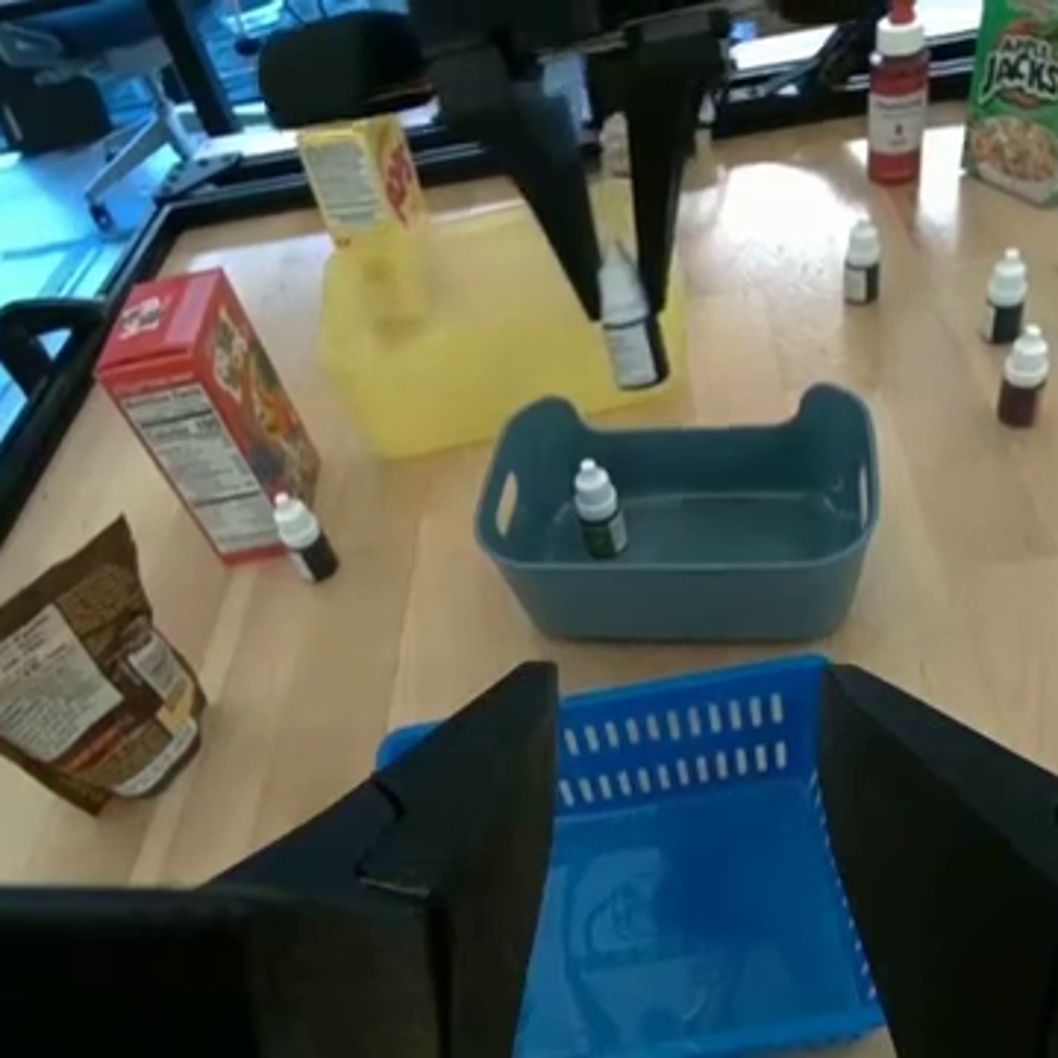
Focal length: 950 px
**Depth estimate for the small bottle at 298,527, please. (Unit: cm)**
43.3 cm

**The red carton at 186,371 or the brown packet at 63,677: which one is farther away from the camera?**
the red carton

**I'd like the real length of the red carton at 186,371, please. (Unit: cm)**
13.4 cm

